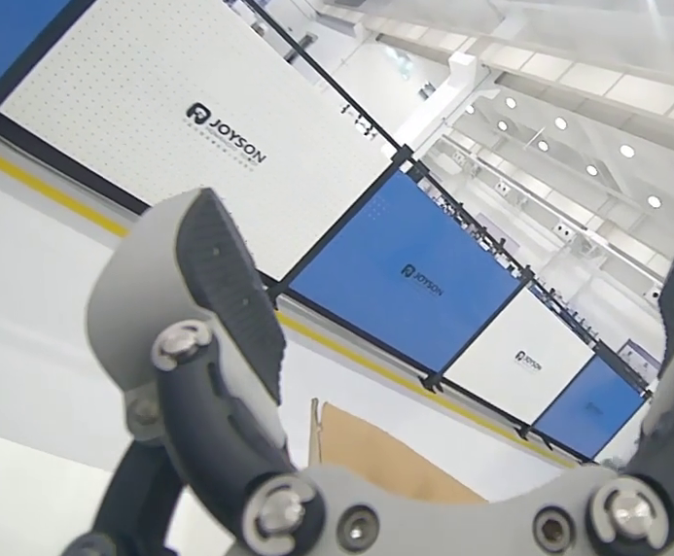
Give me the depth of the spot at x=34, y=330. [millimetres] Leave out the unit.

1637

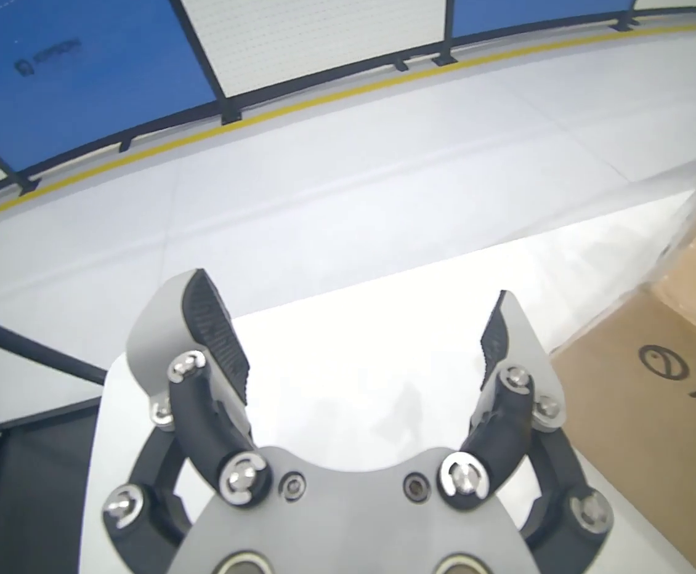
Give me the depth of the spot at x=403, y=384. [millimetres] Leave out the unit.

258

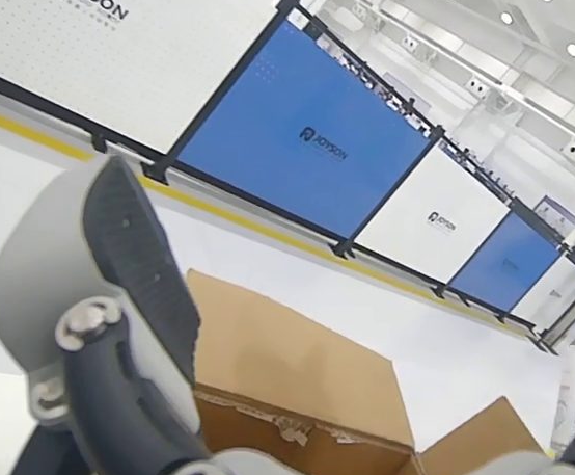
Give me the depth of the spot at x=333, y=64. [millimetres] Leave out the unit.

2760

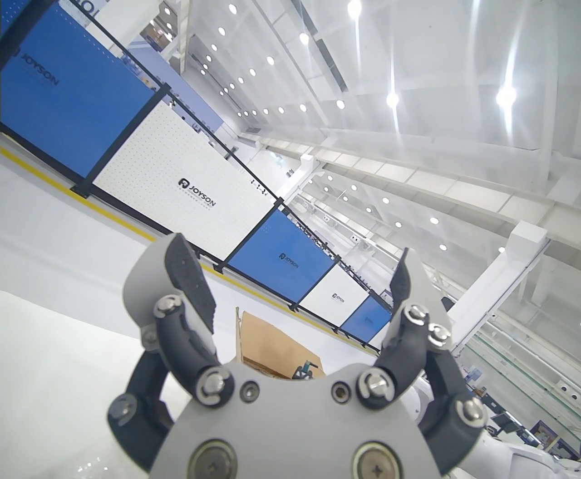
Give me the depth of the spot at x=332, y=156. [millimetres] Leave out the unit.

12220

